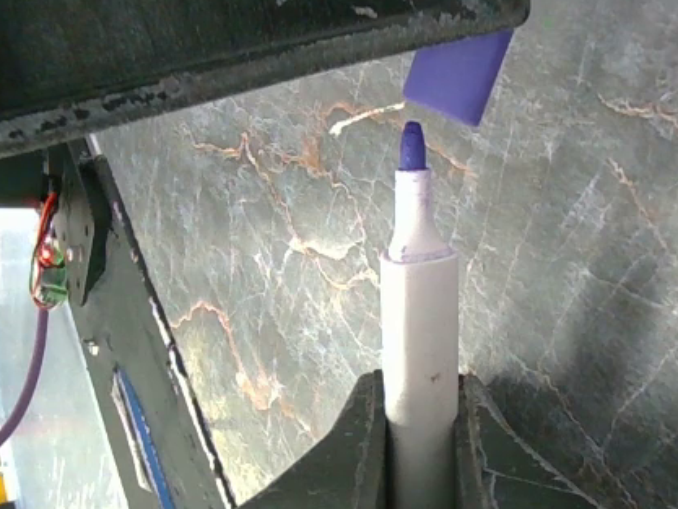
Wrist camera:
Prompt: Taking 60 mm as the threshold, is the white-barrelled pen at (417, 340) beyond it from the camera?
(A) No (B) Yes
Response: (B)

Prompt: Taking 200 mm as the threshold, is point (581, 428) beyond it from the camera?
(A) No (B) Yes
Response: (A)

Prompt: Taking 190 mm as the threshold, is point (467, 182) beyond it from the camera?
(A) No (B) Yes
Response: (A)

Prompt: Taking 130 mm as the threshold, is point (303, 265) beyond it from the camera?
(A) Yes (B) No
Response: (A)

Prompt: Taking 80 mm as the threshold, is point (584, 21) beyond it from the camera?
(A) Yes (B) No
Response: (A)

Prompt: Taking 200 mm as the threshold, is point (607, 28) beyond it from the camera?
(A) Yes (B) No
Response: (B)

